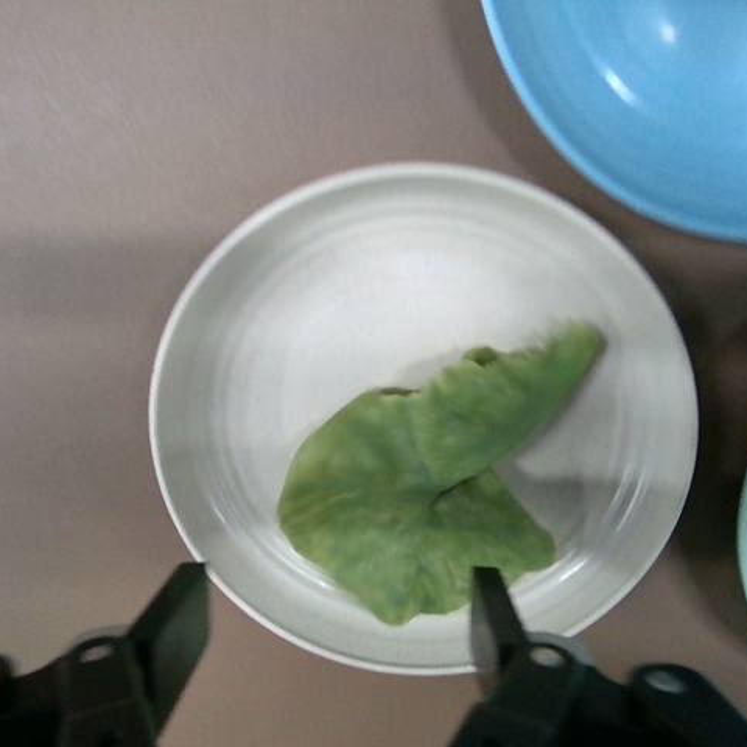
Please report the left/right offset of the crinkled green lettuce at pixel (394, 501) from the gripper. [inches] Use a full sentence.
The left/right displacement of the crinkled green lettuce at pixel (394, 501) relative to the tool tip is 0.7 inches to the right.
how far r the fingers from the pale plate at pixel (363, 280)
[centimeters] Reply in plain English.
Straight-line range from the fingertips to the pale plate at pixel (363, 280): 11.4 centimeters.
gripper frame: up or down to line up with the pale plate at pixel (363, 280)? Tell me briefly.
It's up.
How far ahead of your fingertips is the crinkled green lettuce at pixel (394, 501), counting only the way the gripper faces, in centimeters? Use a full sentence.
The fingertips would draw level with the crinkled green lettuce at pixel (394, 501) after a forward move of 7.7 centimeters.
